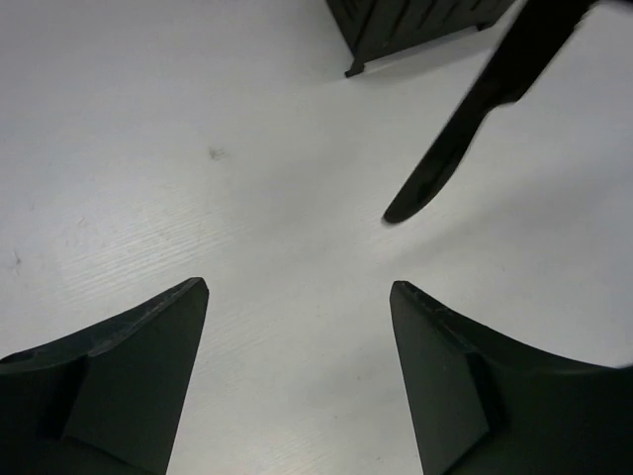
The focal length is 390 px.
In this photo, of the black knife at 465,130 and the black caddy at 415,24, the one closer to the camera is the black knife.
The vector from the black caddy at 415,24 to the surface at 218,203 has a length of 24.5 cm.
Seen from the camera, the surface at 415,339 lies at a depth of 11.6 cm.
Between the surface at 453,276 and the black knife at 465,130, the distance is 24.2 cm.
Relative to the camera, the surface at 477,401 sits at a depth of 7.3 cm.
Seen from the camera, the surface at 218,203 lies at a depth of 35.7 cm.
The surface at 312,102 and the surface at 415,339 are 32.0 cm apart.
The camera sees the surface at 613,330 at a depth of 39.8 cm.
